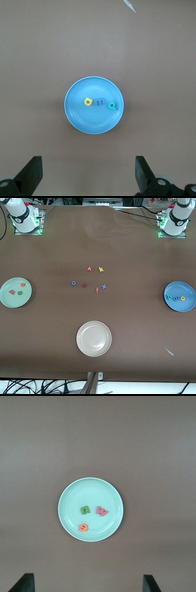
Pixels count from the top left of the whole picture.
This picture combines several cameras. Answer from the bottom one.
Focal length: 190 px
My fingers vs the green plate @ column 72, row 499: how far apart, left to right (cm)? 7.9 to the left
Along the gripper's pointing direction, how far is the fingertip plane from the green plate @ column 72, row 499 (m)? 0.424
